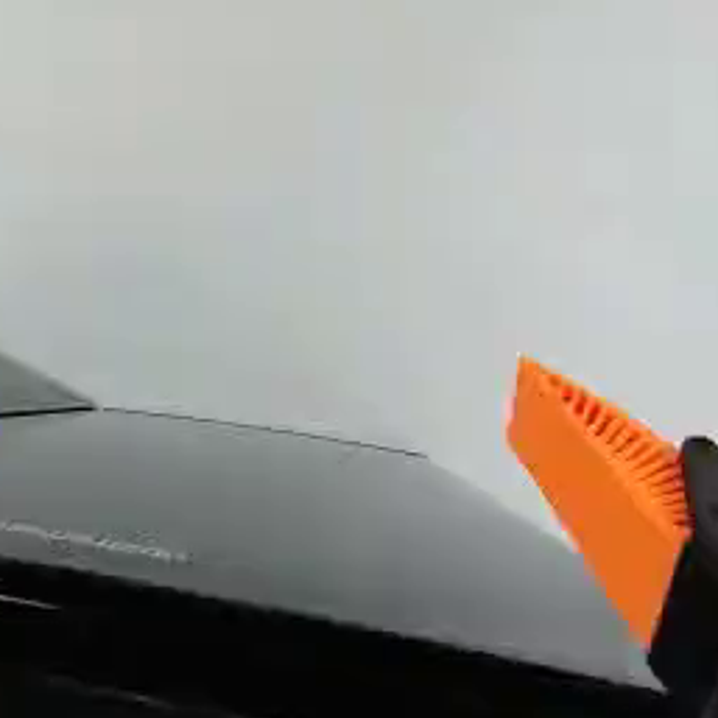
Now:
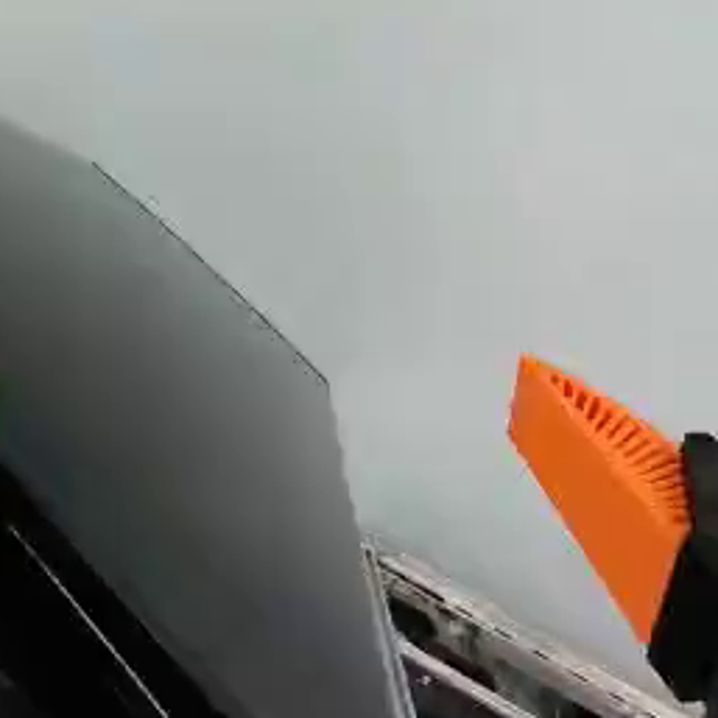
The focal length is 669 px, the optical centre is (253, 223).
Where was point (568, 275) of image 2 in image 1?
hidden
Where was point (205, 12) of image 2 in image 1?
[225, 257]
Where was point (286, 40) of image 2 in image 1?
[304, 286]
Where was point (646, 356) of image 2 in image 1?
hidden
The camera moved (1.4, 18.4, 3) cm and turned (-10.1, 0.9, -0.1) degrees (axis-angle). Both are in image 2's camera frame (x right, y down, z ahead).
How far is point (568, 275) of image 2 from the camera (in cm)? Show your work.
In image 1: hidden, so can't triangulate
Depth by eye: about 91.7 cm
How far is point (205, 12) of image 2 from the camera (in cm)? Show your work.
In image 1: (225, 257)
Lens distortion: small
Corrected for the turn = (225, 257) rotated by (10.1, -0.9, 0.1) degrees = (214, 139)
Parallax in y = 139 - 12 = 127 px
Pixels from centre = 139 - 223 = -84 px
Depth = (focal length * move down - pixels from centre * move ahead) / parallax = (669 * 18.4 - (-84) * 3) / 127 = (12309.6 - (-252)) / 127 = 12561.6 / 127 = 98.9 cm
